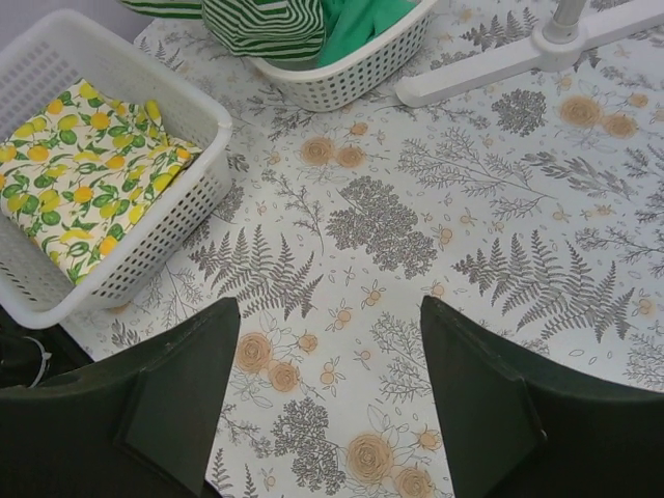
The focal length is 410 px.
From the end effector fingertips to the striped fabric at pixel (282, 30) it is 31.7 centimetres.
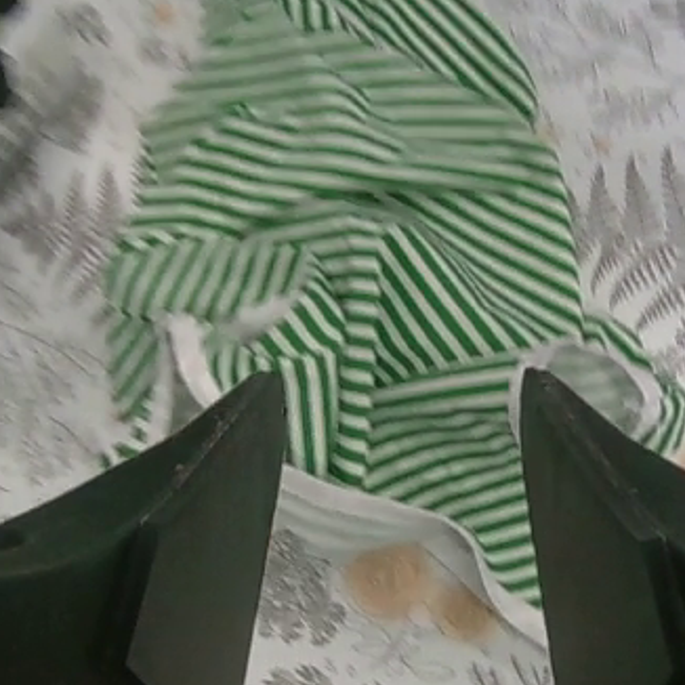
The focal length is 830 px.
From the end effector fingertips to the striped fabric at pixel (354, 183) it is 24.6 centimetres.
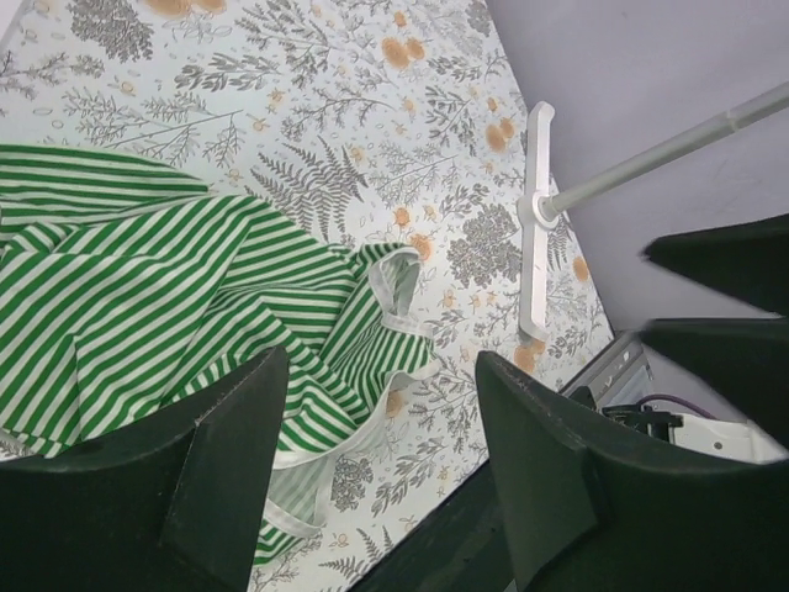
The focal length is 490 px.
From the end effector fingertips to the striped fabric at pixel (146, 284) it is 20.6 centimetres.
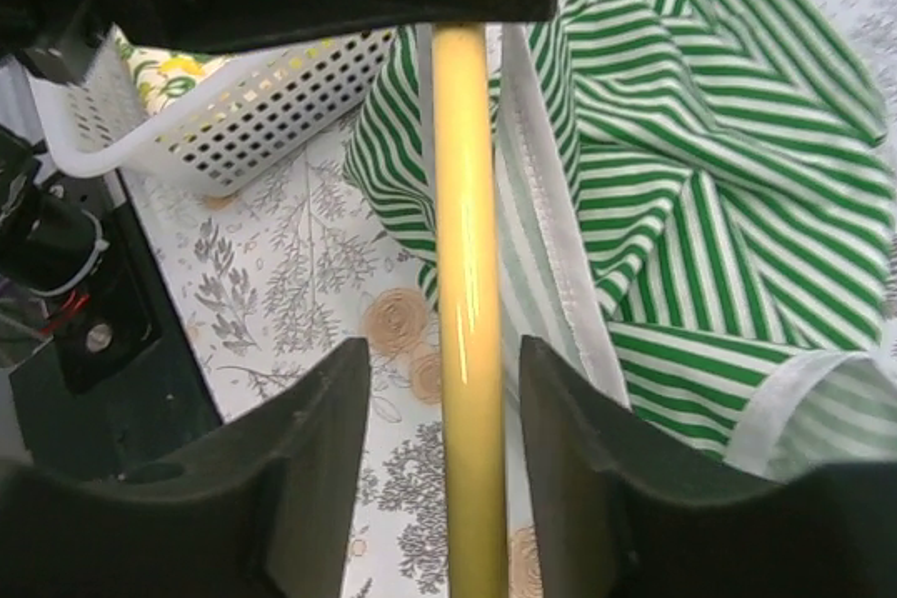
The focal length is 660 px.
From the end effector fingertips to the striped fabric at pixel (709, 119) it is 21.2 centimetres.
